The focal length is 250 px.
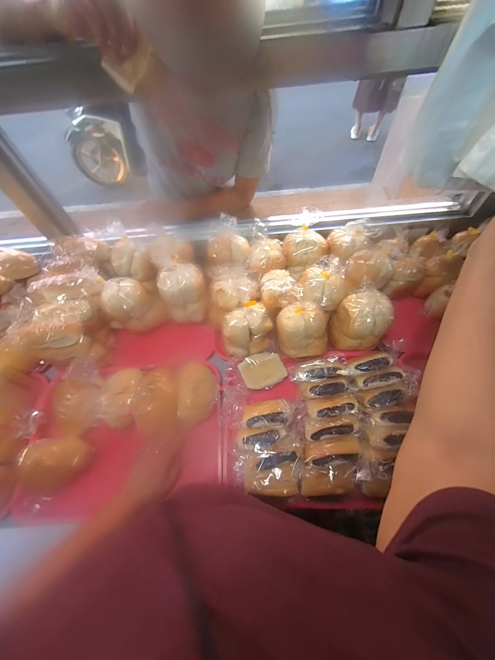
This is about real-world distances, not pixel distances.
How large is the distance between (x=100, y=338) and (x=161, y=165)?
483 mm

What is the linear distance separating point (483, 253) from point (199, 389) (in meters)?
0.487

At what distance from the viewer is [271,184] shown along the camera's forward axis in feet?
6.567

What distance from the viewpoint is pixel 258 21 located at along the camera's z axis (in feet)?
1.432

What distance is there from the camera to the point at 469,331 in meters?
0.264

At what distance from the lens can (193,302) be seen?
61.6 cm

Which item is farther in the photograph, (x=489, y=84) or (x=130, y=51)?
(x=130, y=51)

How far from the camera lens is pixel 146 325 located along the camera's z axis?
646 mm

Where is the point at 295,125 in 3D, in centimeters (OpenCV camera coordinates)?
(33.6, -143.0, 178.3)

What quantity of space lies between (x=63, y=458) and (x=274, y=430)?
0.431 meters

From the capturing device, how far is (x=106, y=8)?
0.323 m

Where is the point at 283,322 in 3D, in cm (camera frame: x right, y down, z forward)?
(7.5, -1.6, 52.2)

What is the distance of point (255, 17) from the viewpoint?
1.418 feet

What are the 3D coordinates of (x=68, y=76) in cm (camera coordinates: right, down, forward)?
(-64.3, -90.9, 91.3)

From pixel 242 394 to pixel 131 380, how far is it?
25.2 cm

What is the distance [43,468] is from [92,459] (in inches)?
3.27

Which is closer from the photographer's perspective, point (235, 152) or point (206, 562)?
point (206, 562)

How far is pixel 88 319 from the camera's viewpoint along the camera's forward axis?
578mm

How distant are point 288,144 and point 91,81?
51.57 inches

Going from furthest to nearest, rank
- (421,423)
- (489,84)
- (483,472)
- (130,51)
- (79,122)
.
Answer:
(79,122)
(130,51)
(489,84)
(421,423)
(483,472)

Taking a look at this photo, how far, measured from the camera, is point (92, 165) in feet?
6.758

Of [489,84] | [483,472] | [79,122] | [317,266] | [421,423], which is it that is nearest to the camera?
[483,472]

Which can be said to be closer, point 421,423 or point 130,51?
point 421,423
